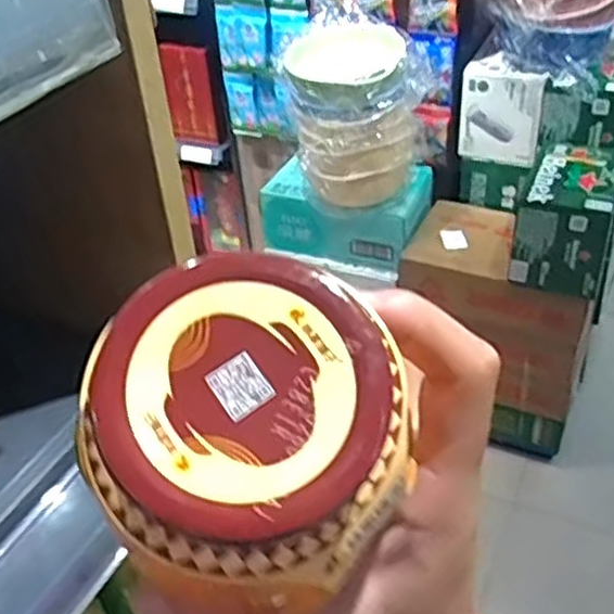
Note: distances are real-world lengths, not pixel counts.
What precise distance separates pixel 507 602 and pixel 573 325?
0.621 metres

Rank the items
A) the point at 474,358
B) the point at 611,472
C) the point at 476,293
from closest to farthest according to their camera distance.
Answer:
the point at 474,358 → the point at 476,293 → the point at 611,472

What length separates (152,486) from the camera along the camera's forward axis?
15.6 centimetres

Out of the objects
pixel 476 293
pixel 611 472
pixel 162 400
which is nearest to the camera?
pixel 162 400

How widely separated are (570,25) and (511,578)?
118.4 cm

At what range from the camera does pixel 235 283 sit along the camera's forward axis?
0.174 meters

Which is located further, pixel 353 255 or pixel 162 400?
pixel 353 255

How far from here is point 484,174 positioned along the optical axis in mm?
1776

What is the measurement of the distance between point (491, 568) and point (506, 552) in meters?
0.057

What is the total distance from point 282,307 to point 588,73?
5.187 feet

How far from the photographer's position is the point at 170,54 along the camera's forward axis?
2.046 meters

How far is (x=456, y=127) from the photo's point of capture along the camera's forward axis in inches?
68.48

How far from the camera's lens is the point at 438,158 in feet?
5.906

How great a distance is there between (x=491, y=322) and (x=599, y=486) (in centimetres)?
51.8

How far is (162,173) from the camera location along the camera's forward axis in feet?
1.042

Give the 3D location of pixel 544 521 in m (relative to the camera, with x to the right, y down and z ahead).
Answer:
(0.556, 0.502, 1.786)

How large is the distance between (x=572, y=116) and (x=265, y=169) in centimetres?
84.4

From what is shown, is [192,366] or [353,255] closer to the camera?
[192,366]

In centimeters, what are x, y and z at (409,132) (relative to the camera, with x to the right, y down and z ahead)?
(22.2, -37.7, 165.3)

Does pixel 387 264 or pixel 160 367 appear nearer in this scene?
pixel 160 367

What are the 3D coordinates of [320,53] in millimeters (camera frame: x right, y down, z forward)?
(28, -522, 1576)

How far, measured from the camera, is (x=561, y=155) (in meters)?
1.589

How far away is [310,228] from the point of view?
1778 mm
